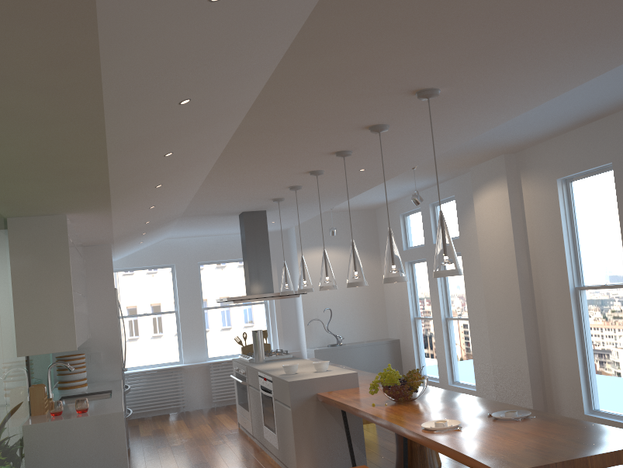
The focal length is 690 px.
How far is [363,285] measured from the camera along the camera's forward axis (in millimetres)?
4906

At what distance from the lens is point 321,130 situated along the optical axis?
4323 mm

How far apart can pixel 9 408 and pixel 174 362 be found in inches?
228

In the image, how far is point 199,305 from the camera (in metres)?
10.2

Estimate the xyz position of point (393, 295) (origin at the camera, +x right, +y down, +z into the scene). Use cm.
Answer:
(122, 91, 1011)

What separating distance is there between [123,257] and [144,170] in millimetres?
6129

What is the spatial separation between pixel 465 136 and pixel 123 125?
9.08 feet

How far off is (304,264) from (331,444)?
5.42 feet

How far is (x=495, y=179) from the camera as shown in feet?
22.9

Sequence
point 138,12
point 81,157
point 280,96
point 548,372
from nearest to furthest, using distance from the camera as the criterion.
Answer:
1. point 138,12
2. point 81,157
3. point 280,96
4. point 548,372

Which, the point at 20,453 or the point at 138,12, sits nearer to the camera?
the point at 138,12

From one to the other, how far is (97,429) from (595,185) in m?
4.47

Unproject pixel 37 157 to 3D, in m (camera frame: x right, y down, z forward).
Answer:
(-1.26, -0.35, 3.22)

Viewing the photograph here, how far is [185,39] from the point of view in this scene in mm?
2216

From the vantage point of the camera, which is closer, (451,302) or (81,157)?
(81,157)

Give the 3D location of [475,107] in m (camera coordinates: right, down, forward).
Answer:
(0.98, -0.75, 4.10)

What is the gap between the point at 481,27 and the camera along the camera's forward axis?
2.80 metres

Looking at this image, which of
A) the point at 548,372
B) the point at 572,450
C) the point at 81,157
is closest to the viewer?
the point at 572,450

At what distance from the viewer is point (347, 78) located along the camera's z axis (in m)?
3.30

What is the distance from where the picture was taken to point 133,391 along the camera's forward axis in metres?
9.79

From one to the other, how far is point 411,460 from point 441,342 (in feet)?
10.9

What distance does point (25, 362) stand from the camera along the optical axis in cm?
529

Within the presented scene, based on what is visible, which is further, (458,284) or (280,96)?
(458,284)
